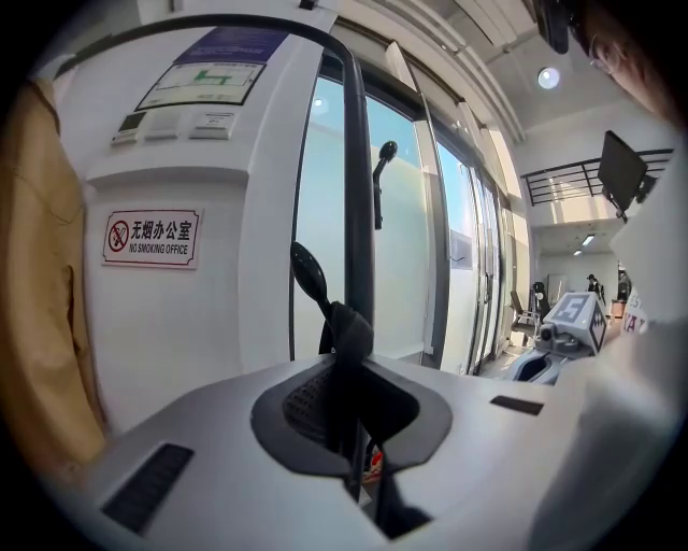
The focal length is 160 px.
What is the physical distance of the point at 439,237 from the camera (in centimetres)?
97.4

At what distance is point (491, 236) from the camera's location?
139.7 cm

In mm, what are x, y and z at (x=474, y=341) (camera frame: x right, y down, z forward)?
(1337, 693, 1334)

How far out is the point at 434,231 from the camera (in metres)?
0.997

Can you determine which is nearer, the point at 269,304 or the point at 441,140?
the point at 269,304

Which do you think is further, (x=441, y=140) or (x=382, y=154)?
(x=441, y=140)

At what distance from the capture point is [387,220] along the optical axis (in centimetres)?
86.6

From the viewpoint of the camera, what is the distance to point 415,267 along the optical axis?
37.93 inches

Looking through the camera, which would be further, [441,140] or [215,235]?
[441,140]

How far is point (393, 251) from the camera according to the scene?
884mm

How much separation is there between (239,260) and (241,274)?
25mm

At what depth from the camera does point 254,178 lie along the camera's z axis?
0.261m

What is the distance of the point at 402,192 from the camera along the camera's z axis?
0.927 m

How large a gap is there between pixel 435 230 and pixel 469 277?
656 millimetres

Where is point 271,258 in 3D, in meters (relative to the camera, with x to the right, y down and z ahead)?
(-0.133, -0.028, 0.281)

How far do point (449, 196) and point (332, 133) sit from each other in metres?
1.024

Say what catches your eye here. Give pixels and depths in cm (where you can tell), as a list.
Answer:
- hook [377,194]
- dark coat rack pole [358,205]: 13.1 cm
- no-smoking sign [151,238]

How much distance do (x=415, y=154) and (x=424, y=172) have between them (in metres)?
0.166
